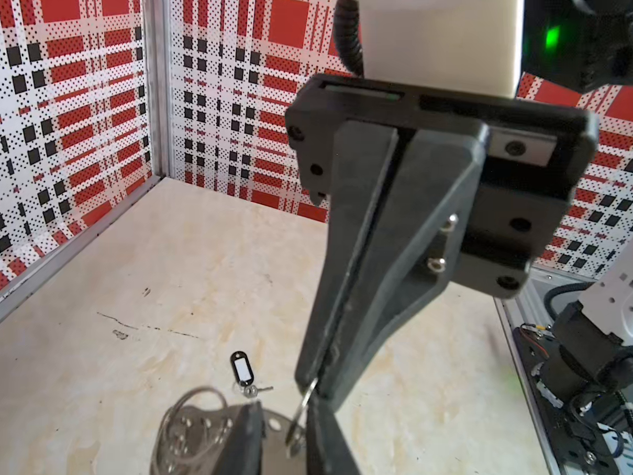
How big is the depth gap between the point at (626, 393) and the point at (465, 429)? 10.5 centimeters
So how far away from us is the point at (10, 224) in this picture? 48.1 centimeters
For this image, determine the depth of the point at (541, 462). 46.6 centimeters
